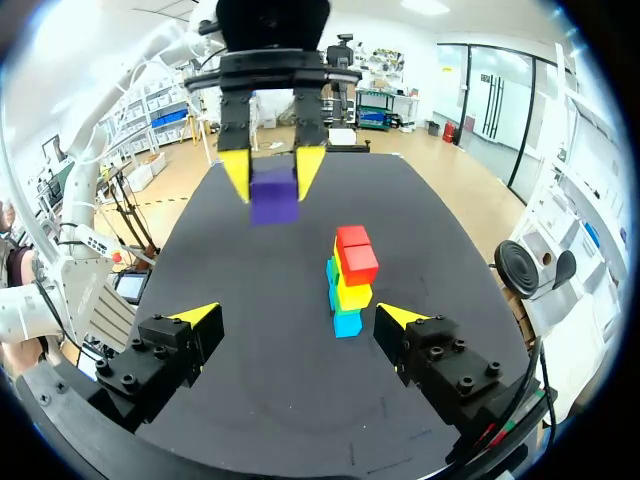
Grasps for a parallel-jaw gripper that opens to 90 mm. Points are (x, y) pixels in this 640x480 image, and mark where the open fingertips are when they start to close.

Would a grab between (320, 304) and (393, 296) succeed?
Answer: No

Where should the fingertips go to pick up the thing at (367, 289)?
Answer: [[319, 269], [385, 266]]

